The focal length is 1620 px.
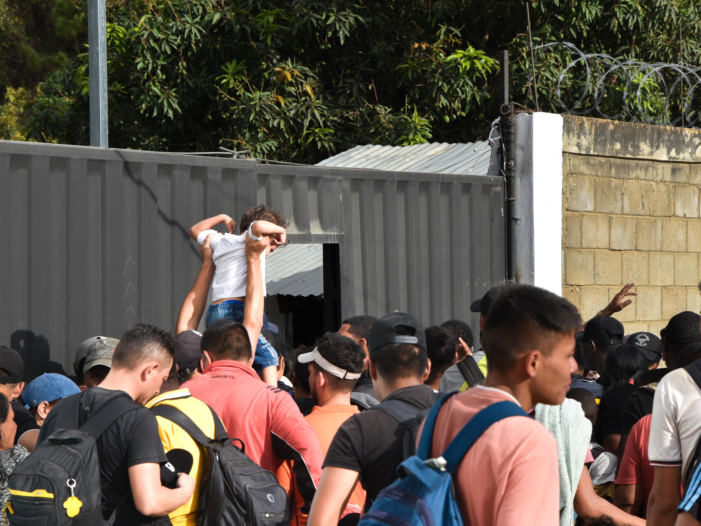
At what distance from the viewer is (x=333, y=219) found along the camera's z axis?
14.3m

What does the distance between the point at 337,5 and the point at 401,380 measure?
21807mm

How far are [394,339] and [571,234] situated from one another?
10.8 meters

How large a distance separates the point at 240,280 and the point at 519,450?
7.25 meters

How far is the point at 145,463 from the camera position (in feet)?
19.2

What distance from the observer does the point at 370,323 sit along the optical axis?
10.5 m

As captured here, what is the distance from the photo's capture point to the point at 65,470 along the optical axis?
18.5 ft

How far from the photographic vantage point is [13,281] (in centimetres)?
1118

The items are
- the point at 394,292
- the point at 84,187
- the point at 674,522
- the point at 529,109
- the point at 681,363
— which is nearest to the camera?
the point at 674,522

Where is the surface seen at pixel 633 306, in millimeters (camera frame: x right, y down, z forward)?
(3046, 467, 17447)

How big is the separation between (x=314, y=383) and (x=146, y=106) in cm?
2066

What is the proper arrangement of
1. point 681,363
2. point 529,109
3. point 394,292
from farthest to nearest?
point 529,109
point 394,292
point 681,363

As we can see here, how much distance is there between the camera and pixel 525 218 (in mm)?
16381

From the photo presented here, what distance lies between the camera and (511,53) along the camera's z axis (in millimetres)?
28634

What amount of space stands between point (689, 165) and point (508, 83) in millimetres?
2883

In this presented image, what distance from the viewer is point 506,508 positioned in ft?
12.1

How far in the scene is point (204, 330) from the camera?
35.5 feet

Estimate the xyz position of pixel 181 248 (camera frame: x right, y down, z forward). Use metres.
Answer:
(-1.32, -0.11, 12.70)

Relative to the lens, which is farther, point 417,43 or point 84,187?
point 417,43

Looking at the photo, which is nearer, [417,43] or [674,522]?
[674,522]

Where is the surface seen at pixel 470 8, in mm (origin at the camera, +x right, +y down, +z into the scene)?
(2134, -4522, 28851)

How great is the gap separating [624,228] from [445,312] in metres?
2.95

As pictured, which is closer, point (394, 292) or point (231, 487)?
point (231, 487)
